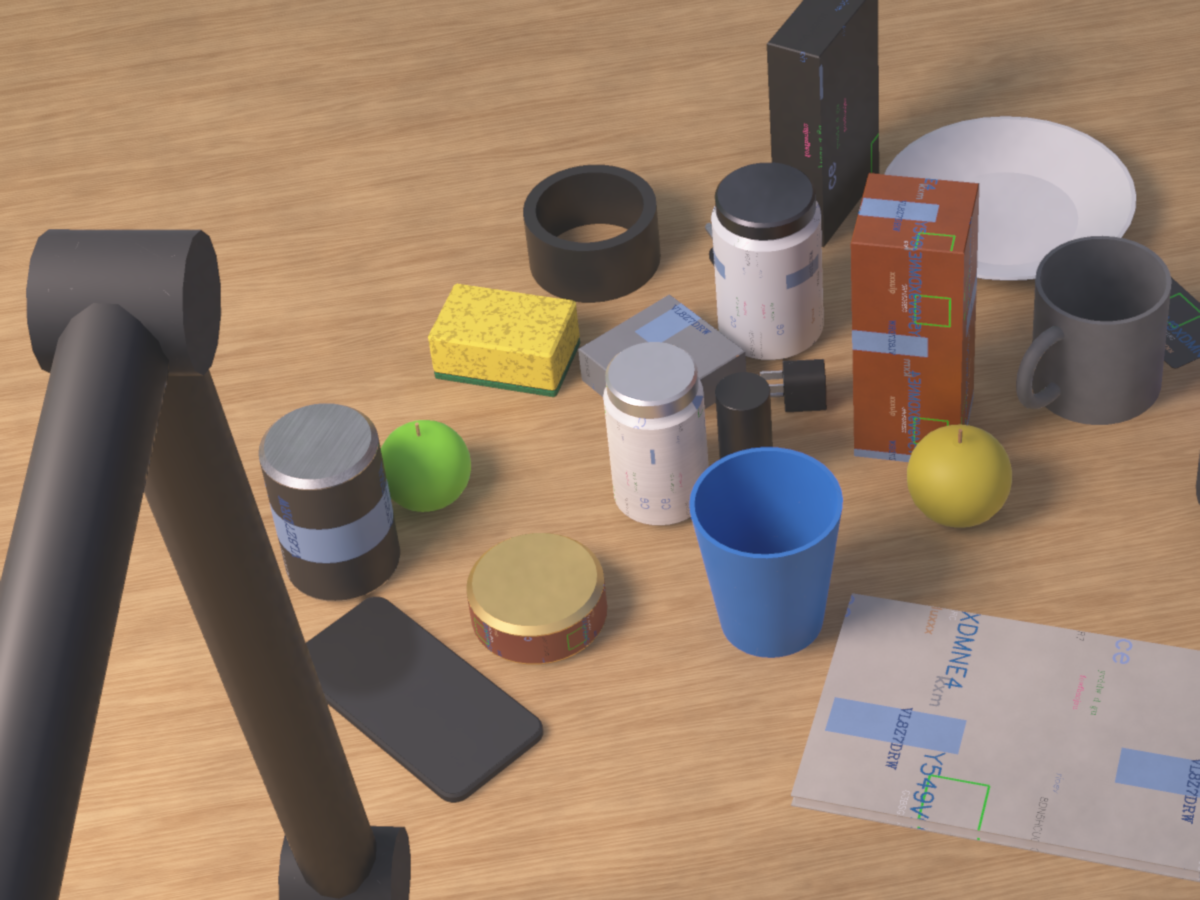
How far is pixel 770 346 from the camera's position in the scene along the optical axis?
1.791 metres

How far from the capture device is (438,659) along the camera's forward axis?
5.353ft

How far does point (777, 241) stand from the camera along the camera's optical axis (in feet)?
5.683

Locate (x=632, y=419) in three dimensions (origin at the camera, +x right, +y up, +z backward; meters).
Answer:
(0.020, 0.019, -1.642)

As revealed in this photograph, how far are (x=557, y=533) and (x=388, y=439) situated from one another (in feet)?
0.408

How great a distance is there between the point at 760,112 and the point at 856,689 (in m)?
0.573

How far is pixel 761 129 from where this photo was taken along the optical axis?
1.985 metres

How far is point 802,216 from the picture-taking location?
1.727 meters

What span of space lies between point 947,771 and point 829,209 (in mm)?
487

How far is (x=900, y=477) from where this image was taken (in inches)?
67.76

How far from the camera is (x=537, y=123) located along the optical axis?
6.600 feet

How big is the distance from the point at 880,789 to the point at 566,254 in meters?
0.484

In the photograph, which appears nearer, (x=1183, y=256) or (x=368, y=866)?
(x=368, y=866)

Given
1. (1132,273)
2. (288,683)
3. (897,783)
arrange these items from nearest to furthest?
1. (288,683)
2. (897,783)
3. (1132,273)

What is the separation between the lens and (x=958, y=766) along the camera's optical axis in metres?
1.540

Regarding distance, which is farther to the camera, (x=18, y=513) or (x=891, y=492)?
(x=891, y=492)

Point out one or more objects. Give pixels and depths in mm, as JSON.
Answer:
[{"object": "can", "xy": [537, 598], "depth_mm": 1624}, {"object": "cup", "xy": [768, 521], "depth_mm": 1633}]

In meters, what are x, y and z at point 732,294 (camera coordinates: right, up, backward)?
(0.088, 0.103, -1.772)
